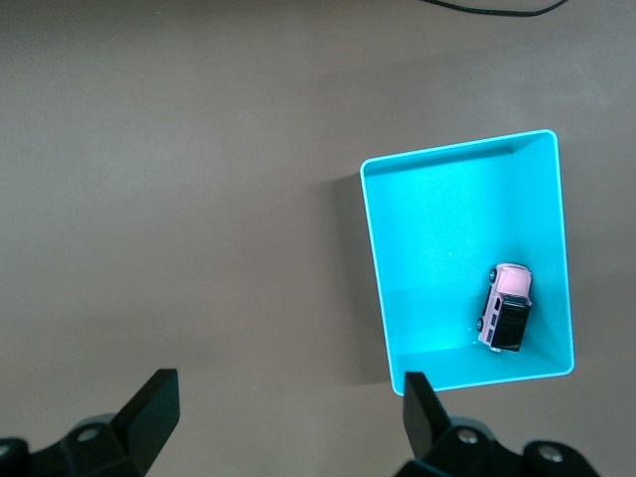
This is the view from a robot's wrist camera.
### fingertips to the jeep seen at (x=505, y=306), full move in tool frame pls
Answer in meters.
It's 0.250 meters right, 0.063 meters down and 0.320 meters forward in the gripper's frame.

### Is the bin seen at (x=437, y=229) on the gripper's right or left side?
Pretty sure it's right.

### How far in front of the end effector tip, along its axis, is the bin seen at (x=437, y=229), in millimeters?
384 millimeters more.

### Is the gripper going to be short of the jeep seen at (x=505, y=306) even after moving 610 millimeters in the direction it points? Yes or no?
no

